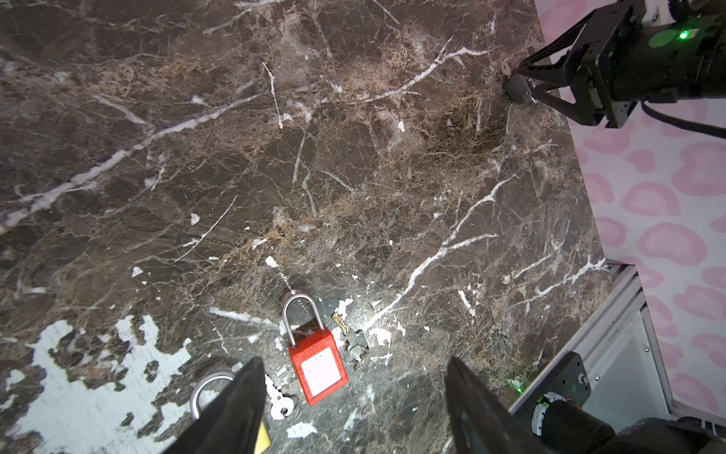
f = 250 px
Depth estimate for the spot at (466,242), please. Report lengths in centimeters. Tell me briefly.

Maybe 30.9 centimeters.

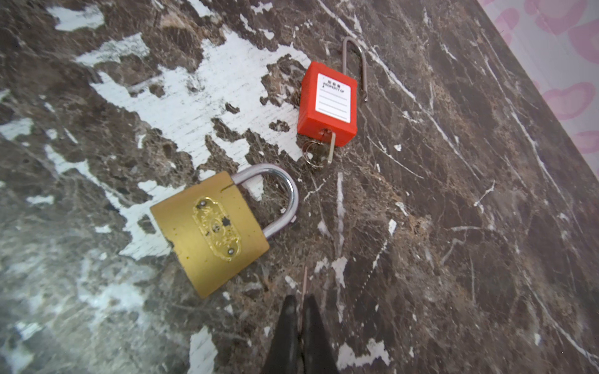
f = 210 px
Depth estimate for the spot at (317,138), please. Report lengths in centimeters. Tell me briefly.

Maybe 15.3 centimeters.

